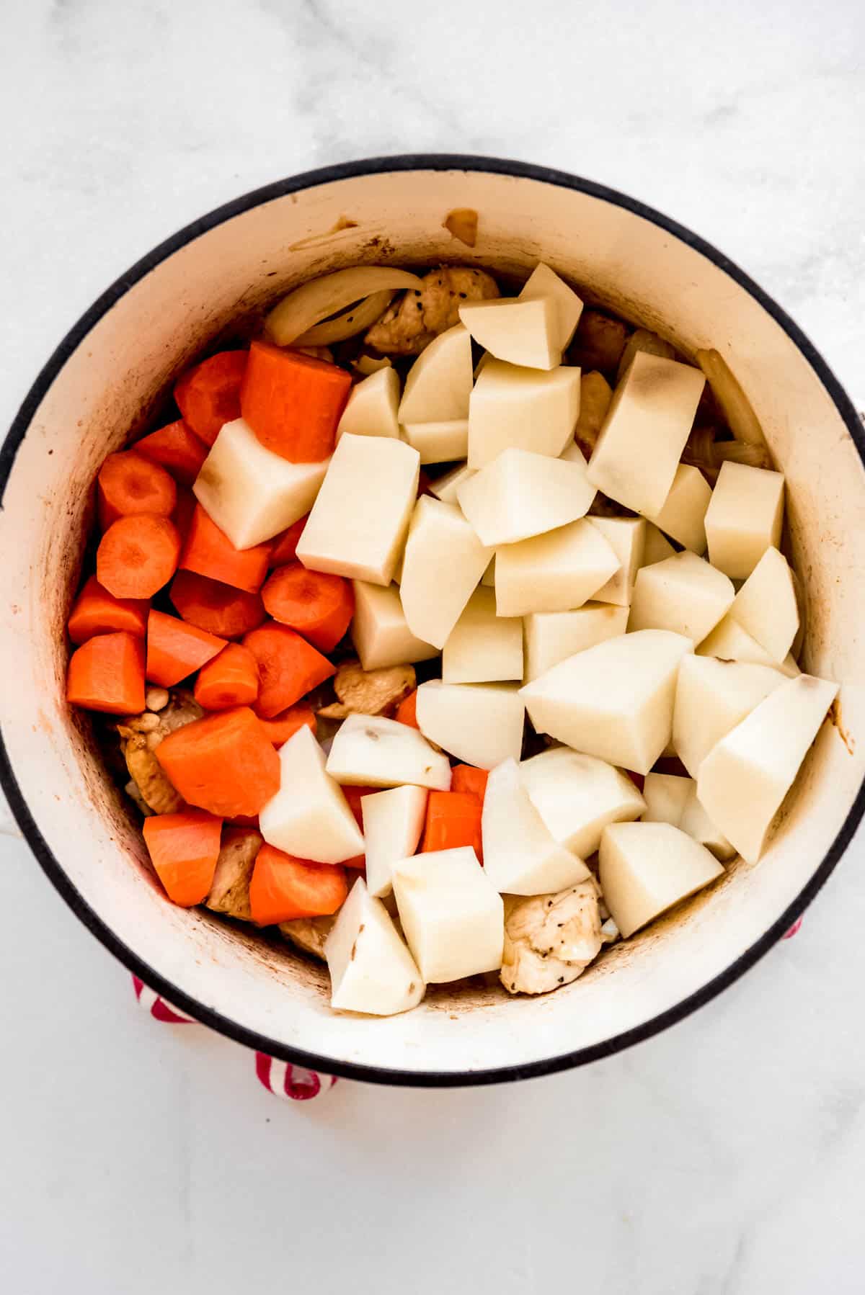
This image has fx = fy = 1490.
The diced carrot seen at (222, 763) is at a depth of 15.9 inches.
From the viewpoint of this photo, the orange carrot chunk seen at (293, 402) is 15.8 inches away.
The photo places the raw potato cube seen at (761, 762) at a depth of 15.0 inches.
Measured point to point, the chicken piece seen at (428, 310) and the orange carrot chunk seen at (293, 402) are 1.8 inches apart.
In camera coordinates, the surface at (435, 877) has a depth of 15.9 inches.
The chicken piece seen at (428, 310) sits 16.2 inches from the camera.
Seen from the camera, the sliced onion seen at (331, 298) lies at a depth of 16.0 inches.
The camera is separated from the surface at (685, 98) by 17.5 inches.
